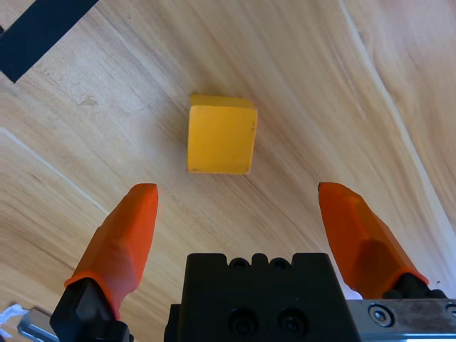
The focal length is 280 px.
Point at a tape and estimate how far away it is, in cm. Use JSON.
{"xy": [43, 29], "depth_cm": 15.8}
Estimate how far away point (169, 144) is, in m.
0.20
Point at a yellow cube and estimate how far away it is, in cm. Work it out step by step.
Location: (221, 135)
Edge pixels: (188, 133), (254, 136)
Size in pixels = sqrt((254 - 188)^2 + (136 - 133)^2) = 66 px
Real size: about 3.8 cm
Distance = focal length * real size / size in pixels = 280 * 3.8 / 66 = 16.1 cm
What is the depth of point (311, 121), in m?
0.21
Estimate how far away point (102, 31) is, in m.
0.16
